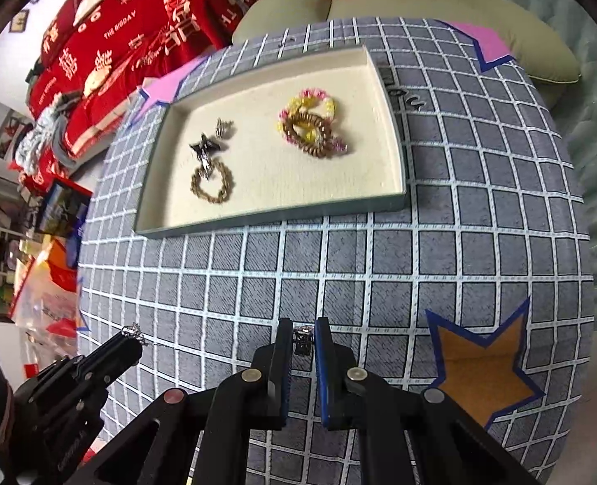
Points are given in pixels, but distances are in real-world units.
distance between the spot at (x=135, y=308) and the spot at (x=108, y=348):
16.7 centimetres.
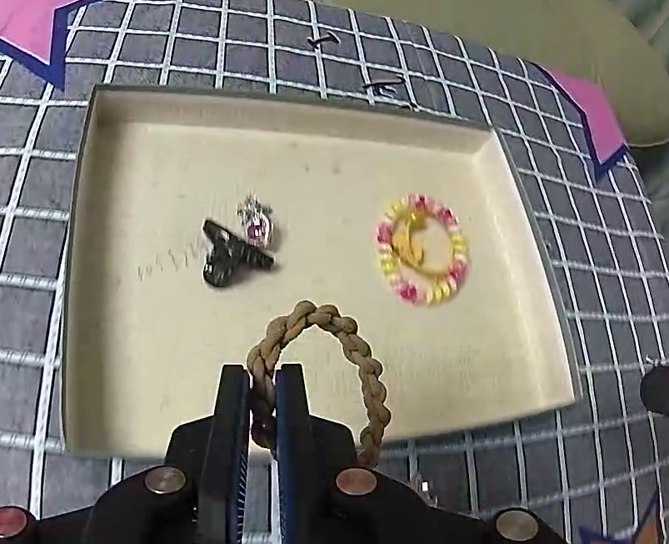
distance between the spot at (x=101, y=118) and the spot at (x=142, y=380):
16.3 centimetres.
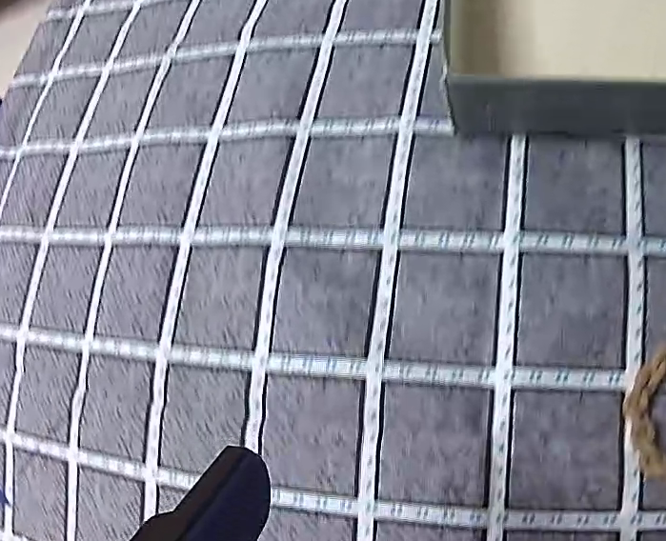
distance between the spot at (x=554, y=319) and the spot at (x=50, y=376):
19.2 centimetres.
